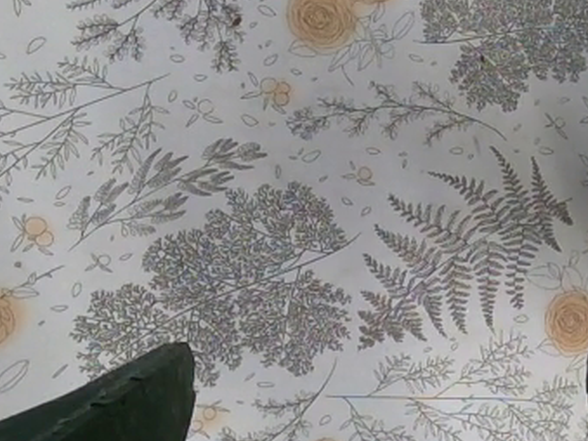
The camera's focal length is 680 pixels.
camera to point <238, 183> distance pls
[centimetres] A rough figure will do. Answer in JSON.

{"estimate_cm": 38}

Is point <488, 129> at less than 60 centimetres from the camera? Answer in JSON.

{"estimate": true}

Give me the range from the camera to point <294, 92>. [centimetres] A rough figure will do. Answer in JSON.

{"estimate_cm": 39}

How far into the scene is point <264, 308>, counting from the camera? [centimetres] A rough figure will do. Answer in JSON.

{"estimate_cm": 37}

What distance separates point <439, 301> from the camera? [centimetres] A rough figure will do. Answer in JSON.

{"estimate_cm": 39}

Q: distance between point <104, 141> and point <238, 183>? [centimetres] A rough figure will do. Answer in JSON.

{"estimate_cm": 7}

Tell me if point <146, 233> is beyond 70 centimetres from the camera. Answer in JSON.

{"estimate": false}

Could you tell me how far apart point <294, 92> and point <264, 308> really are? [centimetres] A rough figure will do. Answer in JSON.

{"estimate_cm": 12}

